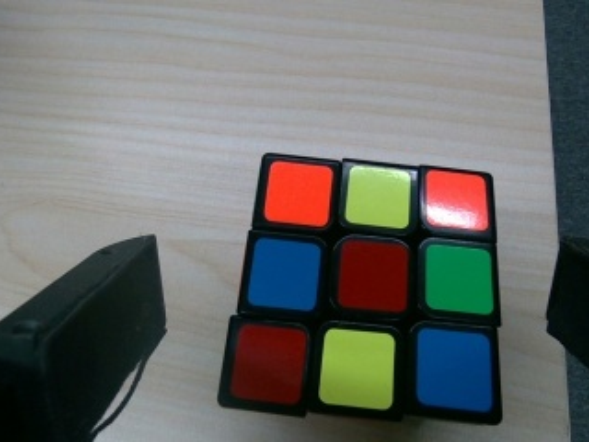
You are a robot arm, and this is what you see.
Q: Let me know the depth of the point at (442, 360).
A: 8.4 centimetres
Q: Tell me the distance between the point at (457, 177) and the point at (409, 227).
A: 1.9 centimetres
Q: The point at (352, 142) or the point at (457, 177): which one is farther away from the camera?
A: The point at (352, 142)
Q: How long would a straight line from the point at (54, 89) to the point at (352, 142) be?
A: 13.9 centimetres
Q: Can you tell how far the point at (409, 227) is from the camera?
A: 9.4 centimetres
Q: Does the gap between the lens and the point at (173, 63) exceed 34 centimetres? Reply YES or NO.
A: NO
